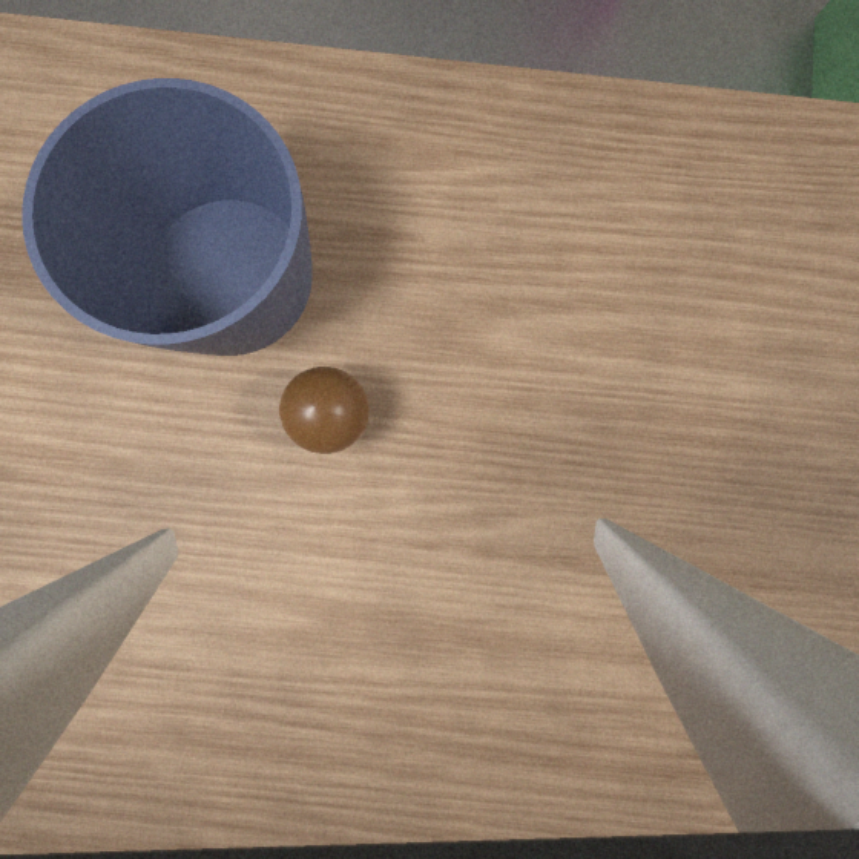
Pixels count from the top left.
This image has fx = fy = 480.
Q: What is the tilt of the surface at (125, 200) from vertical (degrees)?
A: 10°.
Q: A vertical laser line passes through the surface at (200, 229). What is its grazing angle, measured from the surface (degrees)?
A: 90°.
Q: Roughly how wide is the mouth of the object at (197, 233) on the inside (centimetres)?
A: 10 cm.
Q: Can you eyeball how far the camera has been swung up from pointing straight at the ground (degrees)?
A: 4°.
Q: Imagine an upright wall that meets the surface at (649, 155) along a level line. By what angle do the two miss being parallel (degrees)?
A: 90°.
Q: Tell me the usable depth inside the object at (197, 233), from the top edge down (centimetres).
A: 6 cm.
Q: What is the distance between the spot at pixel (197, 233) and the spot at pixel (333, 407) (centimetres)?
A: 13 cm.
